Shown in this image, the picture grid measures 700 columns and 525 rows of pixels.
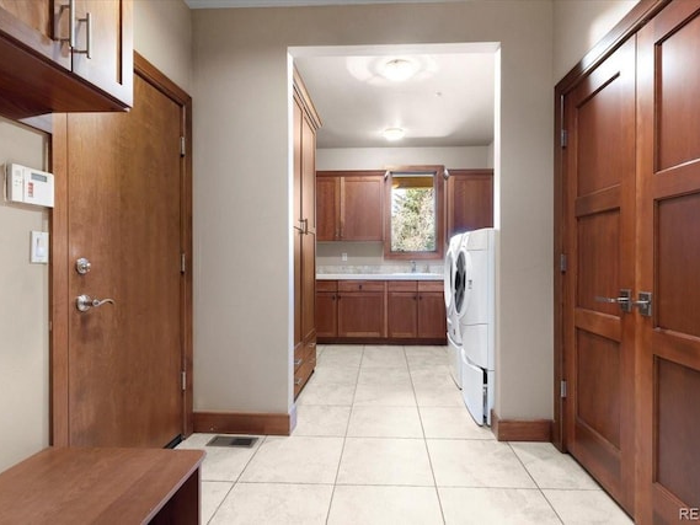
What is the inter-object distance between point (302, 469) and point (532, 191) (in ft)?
6.56

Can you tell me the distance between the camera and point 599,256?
1731mm

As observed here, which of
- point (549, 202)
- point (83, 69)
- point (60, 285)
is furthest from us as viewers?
point (549, 202)

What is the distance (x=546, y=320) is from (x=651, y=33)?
1.45 meters

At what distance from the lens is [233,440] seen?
2268mm

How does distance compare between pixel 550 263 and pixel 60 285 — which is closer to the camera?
pixel 60 285

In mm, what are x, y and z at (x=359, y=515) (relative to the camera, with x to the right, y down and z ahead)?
(44, 1056, 1568)

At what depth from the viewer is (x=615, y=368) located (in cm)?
162

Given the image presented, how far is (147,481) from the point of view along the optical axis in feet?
3.47

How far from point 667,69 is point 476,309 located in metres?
1.55

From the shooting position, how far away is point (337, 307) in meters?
4.69

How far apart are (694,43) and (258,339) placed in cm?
237

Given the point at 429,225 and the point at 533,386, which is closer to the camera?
the point at 533,386

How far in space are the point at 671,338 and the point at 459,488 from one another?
1.11 meters

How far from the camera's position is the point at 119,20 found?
118 cm

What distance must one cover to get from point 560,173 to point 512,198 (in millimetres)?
280

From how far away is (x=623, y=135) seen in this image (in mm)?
1543

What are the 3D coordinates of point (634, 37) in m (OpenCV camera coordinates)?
(1.15, -0.91, 1.47)

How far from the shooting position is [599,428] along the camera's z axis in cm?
174

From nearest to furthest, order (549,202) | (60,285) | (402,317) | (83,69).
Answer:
(83,69)
(60,285)
(549,202)
(402,317)

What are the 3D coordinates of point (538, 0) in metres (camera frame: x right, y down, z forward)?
(1.11, -1.54, 2.17)

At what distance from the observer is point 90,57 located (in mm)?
1036

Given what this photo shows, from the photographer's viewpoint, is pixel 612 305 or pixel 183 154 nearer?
pixel 612 305
